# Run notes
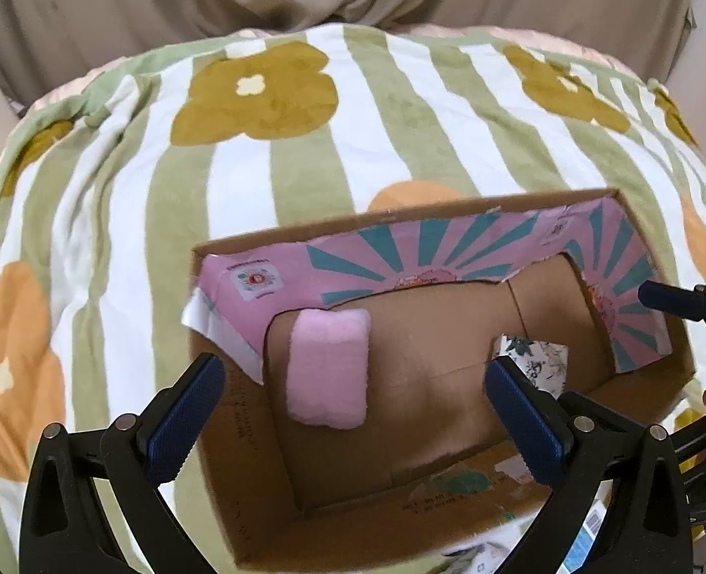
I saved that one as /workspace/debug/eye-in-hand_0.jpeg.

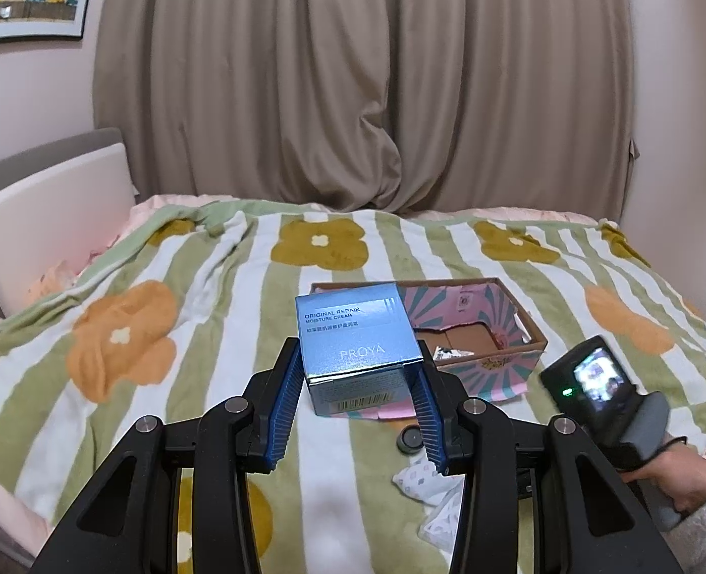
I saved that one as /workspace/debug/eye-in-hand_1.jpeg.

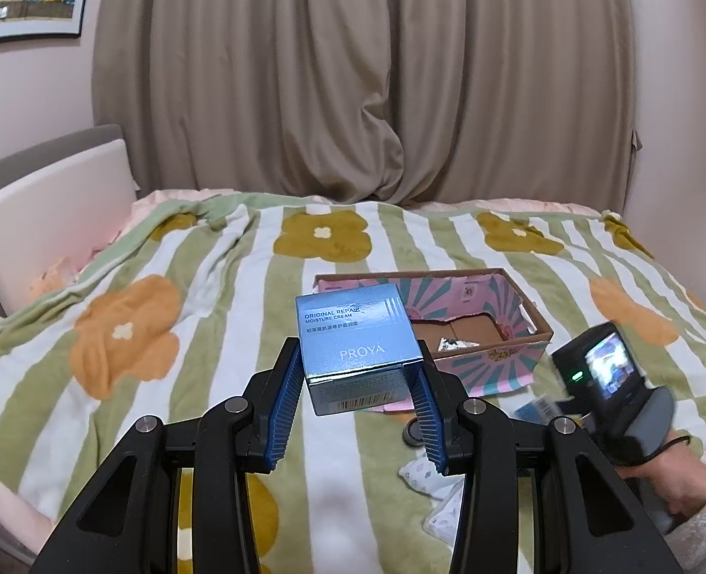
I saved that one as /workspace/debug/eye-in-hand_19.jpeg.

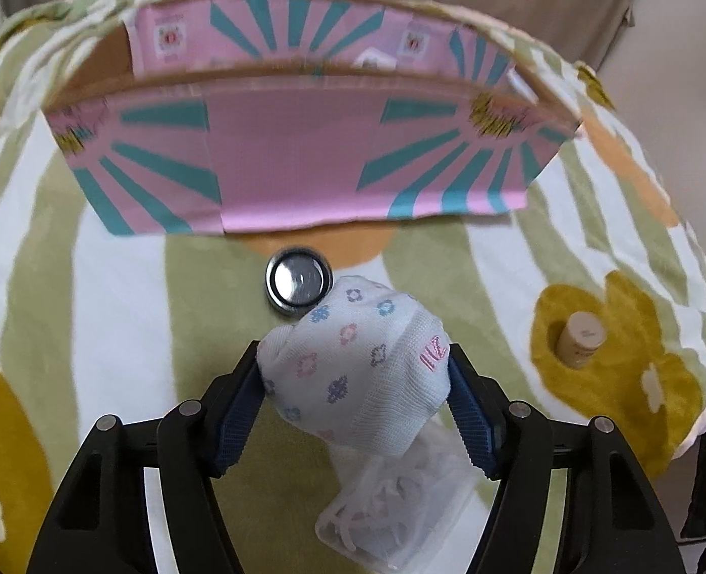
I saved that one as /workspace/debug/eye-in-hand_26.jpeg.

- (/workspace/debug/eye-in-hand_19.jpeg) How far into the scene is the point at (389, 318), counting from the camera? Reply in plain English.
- 121 millimeters.
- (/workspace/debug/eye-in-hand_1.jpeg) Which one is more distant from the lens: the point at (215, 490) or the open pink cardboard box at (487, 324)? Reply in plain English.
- I think the open pink cardboard box at (487, 324).
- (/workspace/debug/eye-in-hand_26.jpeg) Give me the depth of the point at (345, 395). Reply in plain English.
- 95 millimeters, roughly.
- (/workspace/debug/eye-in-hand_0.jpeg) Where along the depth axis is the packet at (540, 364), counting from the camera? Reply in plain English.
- Around 189 millimeters.
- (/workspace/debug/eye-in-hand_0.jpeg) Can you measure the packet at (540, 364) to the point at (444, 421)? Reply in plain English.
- approx 82 millimeters
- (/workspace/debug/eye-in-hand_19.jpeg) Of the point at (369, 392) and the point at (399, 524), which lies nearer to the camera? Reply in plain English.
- The point at (369, 392) is the nearer one.
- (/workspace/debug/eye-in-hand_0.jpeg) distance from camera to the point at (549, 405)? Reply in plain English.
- 72 millimeters or so.
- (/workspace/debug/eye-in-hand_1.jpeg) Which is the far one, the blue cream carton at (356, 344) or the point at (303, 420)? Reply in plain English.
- The point at (303, 420) is further.
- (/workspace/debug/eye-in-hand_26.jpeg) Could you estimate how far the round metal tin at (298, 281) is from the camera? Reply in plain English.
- 177 millimeters or so.
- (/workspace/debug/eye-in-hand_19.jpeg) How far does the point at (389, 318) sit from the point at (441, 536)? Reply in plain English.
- Looks like 304 millimeters.
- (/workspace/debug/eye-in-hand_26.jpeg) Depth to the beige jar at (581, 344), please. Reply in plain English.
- That's 182 millimeters.
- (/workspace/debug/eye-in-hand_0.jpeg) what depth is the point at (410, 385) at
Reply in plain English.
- Somewhere near 209 millimeters.
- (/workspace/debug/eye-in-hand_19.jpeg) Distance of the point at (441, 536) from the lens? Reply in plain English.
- 248 millimeters from the camera.
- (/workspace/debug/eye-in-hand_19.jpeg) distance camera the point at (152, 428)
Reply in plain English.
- Approximately 68 millimeters.
